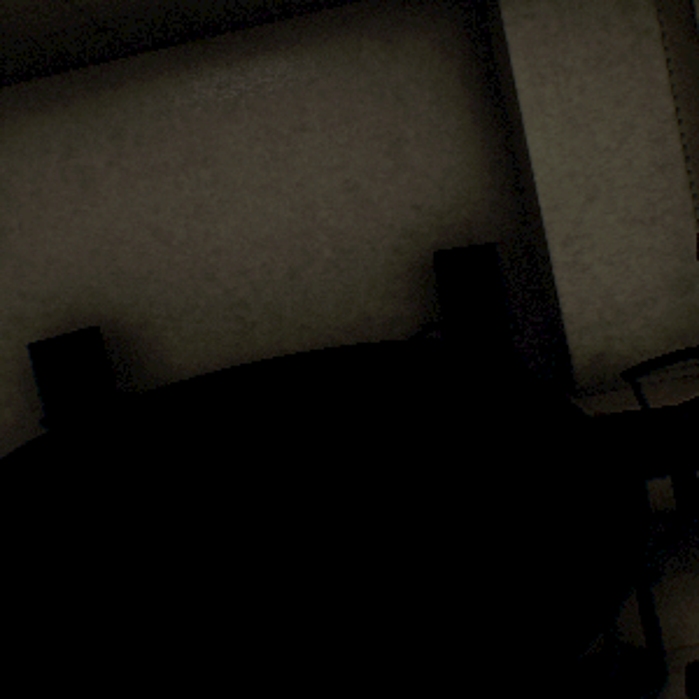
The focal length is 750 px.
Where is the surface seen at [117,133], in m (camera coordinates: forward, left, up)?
(5.22, 1.72, 1.61)

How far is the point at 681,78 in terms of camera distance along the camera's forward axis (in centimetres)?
525

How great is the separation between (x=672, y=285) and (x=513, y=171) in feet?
4.27

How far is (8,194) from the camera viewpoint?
17.3 feet

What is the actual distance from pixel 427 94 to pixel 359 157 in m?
0.66

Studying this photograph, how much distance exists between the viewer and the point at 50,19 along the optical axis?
13.0 ft

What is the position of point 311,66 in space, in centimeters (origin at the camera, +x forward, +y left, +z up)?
(516, 29, 207)

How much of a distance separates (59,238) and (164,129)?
114 centimetres

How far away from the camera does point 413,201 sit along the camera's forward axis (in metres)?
5.37

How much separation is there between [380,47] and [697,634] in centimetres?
409

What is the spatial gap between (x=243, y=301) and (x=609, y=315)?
254 centimetres

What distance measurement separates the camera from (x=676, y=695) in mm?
2363

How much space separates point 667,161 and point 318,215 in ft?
7.77

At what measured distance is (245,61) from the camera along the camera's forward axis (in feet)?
16.9

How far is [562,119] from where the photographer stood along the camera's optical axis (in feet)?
16.1

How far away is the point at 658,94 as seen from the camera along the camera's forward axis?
488 centimetres

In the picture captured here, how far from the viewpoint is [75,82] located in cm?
514

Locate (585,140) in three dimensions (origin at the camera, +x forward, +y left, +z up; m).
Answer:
(4.93, -1.54, 1.41)
